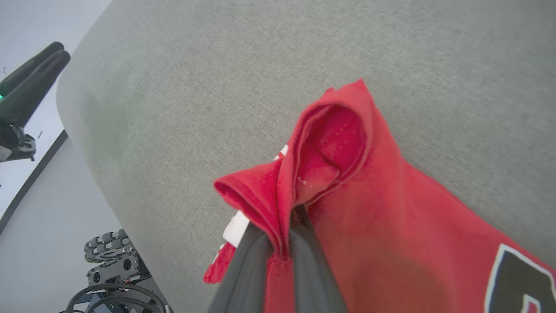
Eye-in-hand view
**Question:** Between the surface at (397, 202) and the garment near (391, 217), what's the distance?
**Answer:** Straight line: 1.0 cm.

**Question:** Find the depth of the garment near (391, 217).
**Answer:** Close to 13.6 cm.

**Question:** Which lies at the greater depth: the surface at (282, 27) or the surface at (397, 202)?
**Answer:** My answer is the surface at (282, 27).

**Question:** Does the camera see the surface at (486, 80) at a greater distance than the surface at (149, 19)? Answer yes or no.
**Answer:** No

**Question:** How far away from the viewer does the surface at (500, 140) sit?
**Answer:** 14.1 cm from the camera.

